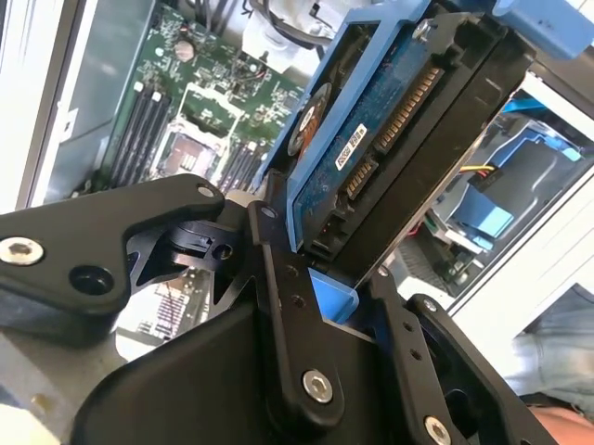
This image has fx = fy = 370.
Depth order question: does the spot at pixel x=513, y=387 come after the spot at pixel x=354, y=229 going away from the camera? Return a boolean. True
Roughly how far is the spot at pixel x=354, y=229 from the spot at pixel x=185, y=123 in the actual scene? 0.373 m.
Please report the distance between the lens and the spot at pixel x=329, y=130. 0.127 m.
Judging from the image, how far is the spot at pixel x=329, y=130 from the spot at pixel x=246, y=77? 0.316 m.
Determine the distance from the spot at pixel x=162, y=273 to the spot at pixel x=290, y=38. 0.268 m.
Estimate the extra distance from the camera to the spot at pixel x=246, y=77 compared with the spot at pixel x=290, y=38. 0.100 m.
